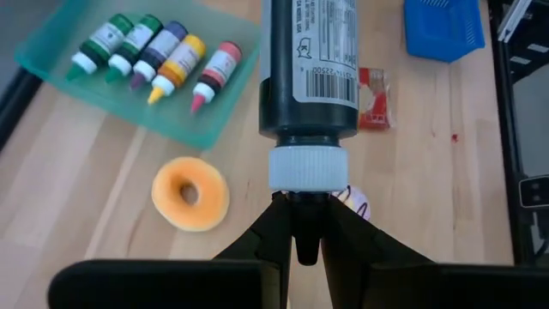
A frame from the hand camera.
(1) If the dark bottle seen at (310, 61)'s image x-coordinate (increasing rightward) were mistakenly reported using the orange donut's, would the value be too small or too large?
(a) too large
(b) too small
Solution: (b) too small
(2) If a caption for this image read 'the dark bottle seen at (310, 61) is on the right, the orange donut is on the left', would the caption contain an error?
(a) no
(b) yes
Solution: (a) no
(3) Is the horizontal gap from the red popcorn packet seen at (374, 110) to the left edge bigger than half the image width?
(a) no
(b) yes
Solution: (b) yes
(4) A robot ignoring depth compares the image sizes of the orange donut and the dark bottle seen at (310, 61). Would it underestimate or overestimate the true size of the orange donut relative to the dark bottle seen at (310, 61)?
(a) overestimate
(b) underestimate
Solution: (b) underestimate
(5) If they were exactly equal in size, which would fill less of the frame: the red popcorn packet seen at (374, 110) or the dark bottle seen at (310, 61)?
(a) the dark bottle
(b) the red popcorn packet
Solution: (b) the red popcorn packet
